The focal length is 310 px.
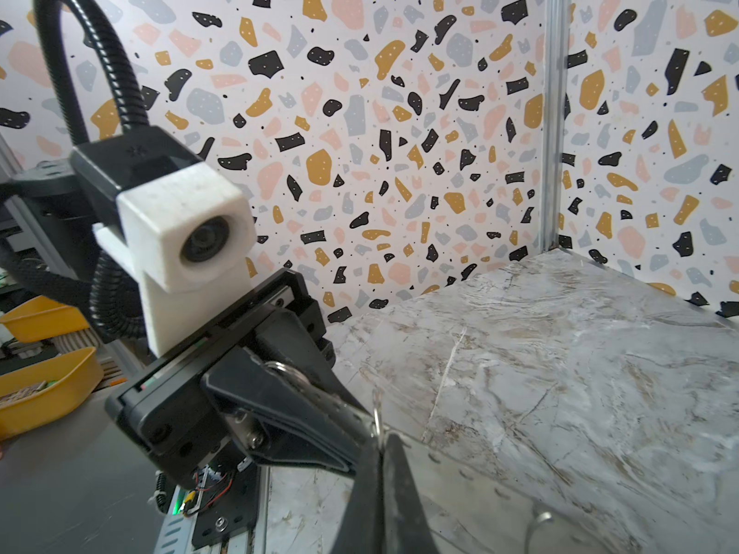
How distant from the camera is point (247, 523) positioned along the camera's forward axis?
14.32 inches

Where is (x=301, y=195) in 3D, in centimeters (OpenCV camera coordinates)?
(-14.1, -15.9, 65.7)

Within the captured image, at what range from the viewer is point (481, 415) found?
0.420 metres

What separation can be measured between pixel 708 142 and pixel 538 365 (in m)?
0.409

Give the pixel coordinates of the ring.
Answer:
(377,416)

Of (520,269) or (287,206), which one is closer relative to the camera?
(287,206)

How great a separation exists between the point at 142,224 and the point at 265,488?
41.3 centimetres

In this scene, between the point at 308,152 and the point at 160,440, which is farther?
the point at 308,152

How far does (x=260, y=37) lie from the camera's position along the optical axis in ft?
1.810

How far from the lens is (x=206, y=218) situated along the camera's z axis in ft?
0.351

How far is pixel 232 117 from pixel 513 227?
677 mm

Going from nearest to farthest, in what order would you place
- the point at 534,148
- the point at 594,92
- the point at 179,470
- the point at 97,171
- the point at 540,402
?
1. the point at 97,171
2. the point at 179,470
3. the point at 540,402
4. the point at 594,92
5. the point at 534,148

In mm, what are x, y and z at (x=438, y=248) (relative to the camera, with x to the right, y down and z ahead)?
(173, -67, 765)

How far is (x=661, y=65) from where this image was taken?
1.563ft

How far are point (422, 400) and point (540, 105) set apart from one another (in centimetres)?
65.7

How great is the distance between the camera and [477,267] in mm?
807

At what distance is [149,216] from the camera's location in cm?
9.3

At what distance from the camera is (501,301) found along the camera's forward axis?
0.625 meters
